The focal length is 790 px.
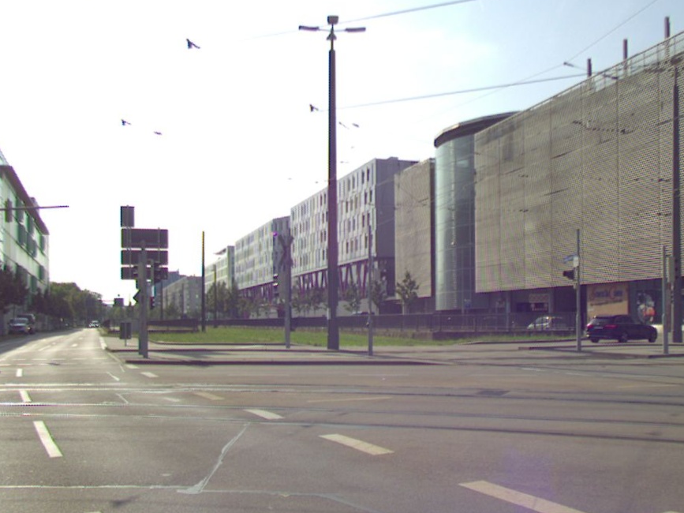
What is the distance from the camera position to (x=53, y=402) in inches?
524

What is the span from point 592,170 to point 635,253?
11331mm

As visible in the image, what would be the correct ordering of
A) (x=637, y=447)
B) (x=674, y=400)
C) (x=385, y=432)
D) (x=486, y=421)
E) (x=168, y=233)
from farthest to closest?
1. (x=168, y=233)
2. (x=674, y=400)
3. (x=486, y=421)
4. (x=385, y=432)
5. (x=637, y=447)

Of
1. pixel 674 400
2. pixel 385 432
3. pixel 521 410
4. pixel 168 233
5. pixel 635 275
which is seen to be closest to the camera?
pixel 385 432

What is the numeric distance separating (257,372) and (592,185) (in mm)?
62162

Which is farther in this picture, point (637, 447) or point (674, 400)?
point (674, 400)

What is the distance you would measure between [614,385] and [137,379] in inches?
422

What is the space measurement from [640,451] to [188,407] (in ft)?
23.0

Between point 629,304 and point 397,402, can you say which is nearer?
point 397,402

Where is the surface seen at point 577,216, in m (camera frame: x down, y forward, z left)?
(-3.58, 75.84, -22.43)

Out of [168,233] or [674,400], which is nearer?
[674,400]

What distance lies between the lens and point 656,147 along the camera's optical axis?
67.4 meters

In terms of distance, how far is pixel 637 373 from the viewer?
1884cm

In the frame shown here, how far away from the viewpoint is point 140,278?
27.9m

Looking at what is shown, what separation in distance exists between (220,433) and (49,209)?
24261 mm

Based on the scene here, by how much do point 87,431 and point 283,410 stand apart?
3146 mm

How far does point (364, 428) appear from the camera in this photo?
946cm

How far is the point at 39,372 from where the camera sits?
67.0 feet

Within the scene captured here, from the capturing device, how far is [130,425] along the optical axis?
10.1 m

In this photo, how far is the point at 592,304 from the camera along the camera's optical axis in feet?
243

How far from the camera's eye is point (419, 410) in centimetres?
1159

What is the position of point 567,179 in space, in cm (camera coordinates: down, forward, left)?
(-745, 8029, -2270)

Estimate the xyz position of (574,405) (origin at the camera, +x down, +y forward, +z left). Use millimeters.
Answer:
(2237, 12069, -3602)
